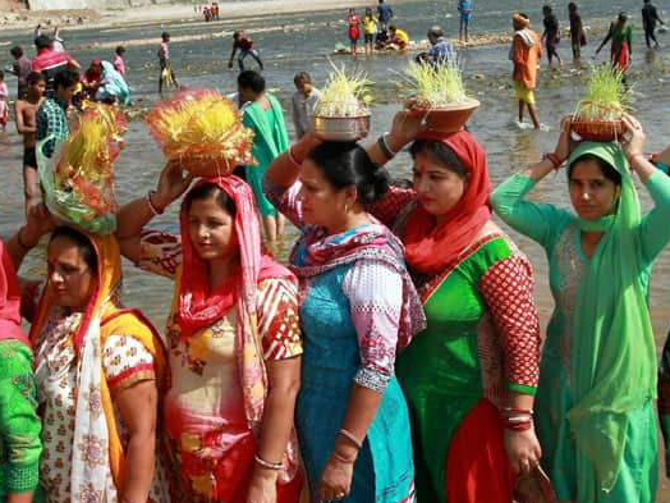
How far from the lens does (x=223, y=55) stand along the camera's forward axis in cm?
3374

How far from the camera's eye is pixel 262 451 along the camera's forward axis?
2539 millimetres

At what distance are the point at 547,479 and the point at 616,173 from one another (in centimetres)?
100

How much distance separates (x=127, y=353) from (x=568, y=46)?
26.6 m

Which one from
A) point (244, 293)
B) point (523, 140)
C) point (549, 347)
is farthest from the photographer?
point (523, 140)

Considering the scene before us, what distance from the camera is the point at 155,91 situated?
23601 mm

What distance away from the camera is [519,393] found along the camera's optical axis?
278 centimetres

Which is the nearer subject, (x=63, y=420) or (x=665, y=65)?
(x=63, y=420)

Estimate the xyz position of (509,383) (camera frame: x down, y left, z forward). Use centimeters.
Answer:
(39, -52, 279)

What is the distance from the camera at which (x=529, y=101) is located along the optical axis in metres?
13.0

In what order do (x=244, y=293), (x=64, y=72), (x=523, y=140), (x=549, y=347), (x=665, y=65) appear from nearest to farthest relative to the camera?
(x=244, y=293)
(x=549, y=347)
(x=64, y=72)
(x=523, y=140)
(x=665, y=65)

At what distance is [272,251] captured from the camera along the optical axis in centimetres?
790

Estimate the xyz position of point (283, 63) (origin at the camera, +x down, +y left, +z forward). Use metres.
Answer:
(-5.87, 1.61, 28.67)

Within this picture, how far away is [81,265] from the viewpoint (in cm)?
259

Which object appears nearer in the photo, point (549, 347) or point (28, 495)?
point (28, 495)

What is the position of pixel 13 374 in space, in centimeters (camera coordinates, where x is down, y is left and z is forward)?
(33, 87, 253)

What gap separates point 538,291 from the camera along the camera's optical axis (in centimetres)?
634

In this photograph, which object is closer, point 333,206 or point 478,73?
point 333,206

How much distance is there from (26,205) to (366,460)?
843 cm

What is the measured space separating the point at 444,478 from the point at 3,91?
50.9 ft

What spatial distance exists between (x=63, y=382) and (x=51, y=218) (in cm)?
49

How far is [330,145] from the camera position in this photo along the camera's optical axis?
2.68m

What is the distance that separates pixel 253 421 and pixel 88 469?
47 centimetres
